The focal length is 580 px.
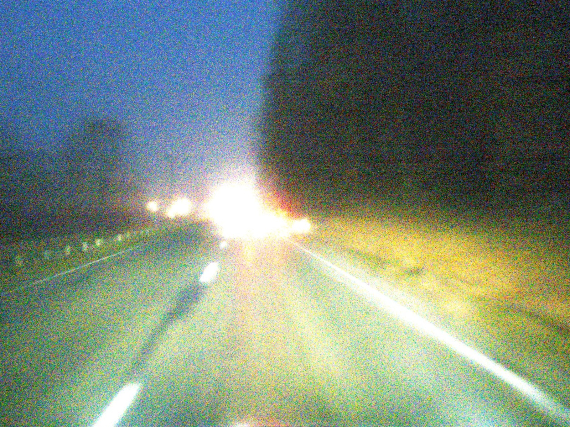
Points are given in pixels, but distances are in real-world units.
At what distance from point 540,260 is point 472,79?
25.3ft

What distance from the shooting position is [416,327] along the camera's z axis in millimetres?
8397

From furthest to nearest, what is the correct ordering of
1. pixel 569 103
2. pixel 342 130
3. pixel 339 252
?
pixel 342 130, pixel 339 252, pixel 569 103

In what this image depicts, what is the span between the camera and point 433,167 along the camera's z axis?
2226cm

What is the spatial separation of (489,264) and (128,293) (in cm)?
732

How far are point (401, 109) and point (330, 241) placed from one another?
7.04 m

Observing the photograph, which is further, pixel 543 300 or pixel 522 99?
pixel 522 99

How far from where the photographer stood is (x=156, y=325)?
26.7ft

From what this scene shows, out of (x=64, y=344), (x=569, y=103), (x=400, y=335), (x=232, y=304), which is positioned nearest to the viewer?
(x=64, y=344)

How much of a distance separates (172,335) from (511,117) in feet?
37.1

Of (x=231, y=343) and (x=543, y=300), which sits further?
(x=543, y=300)

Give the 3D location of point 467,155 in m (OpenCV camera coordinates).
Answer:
(6.08, -1.85, 19.27)

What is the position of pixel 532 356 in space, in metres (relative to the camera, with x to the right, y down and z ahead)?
(2.64, 1.46, 6.20)

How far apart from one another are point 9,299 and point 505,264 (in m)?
9.55

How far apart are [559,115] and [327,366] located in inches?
485

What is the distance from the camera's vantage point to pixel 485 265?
1200 cm

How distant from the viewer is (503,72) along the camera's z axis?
53.2ft

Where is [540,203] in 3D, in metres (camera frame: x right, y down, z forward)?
(6.31, -0.23, 14.26)

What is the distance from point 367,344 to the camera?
7245 mm

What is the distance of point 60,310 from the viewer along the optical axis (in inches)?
371

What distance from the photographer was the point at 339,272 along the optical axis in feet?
52.2

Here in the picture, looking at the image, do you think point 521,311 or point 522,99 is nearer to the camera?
point 521,311

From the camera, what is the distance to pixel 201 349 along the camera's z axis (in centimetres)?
688
